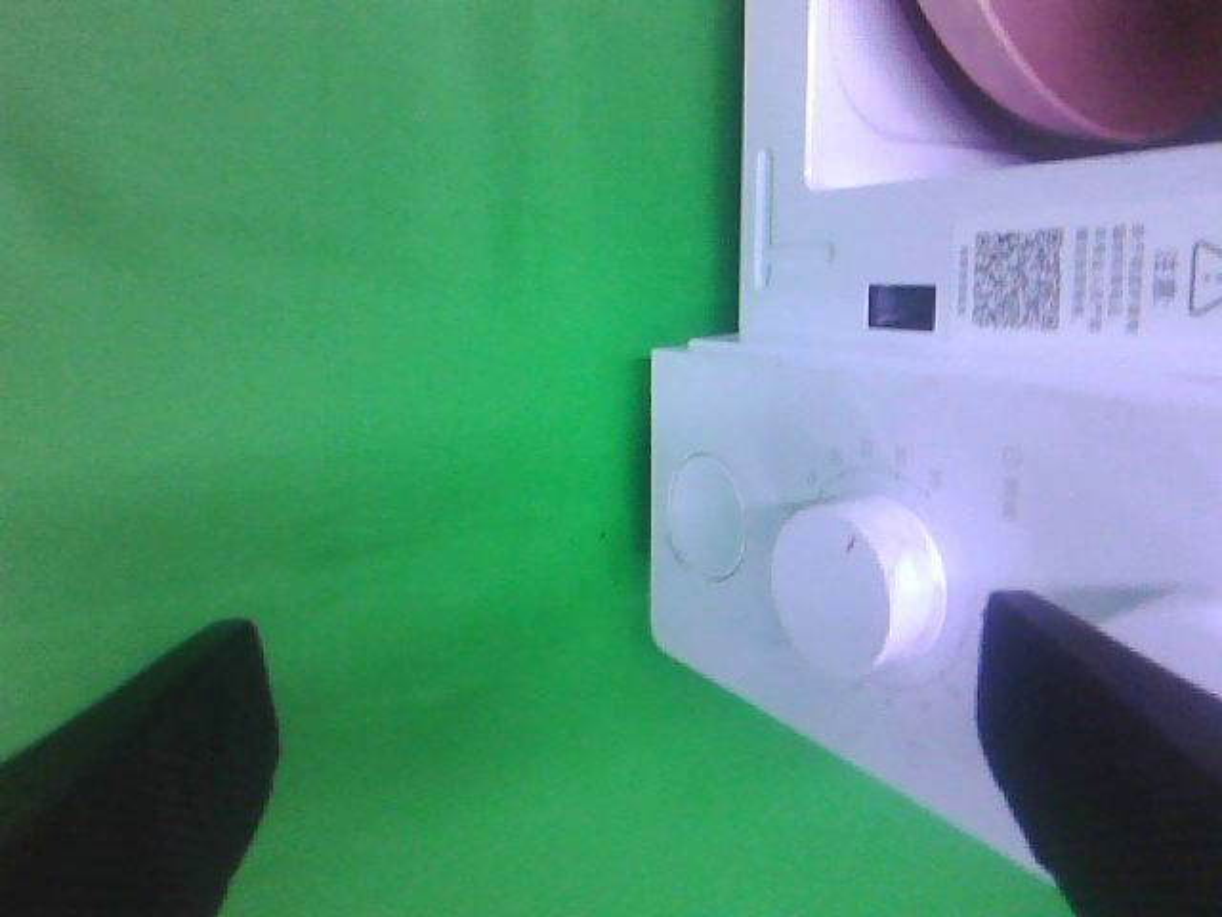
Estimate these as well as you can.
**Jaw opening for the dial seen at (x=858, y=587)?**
A gripper closing on the dial seen at (x=858, y=587) needs an opening of about 1.5 in.

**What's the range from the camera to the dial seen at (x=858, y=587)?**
The camera sees the dial seen at (x=858, y=587) at a depth of 7.7 in.

